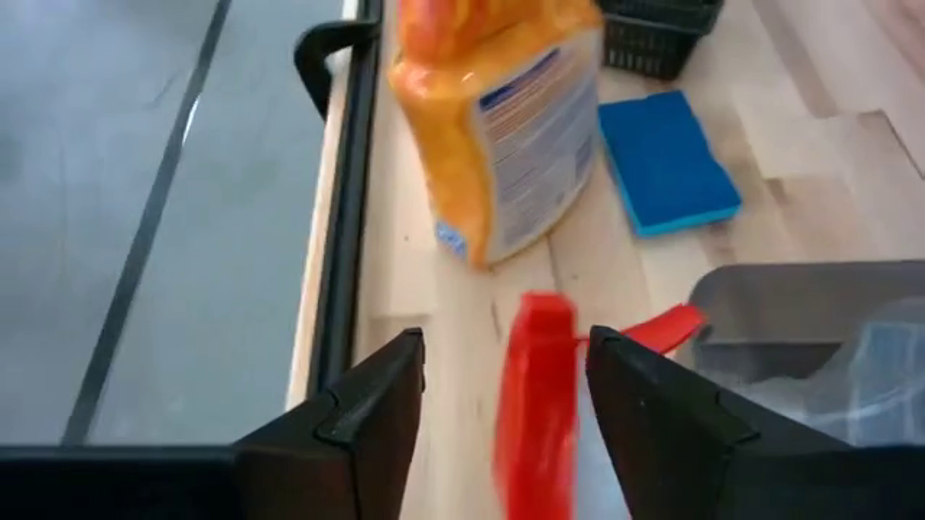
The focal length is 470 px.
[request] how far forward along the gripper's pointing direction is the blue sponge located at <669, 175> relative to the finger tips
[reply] Approximately 21 centimetres.
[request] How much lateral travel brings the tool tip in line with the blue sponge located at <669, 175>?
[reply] My estimate is 12 centimetres to the right.
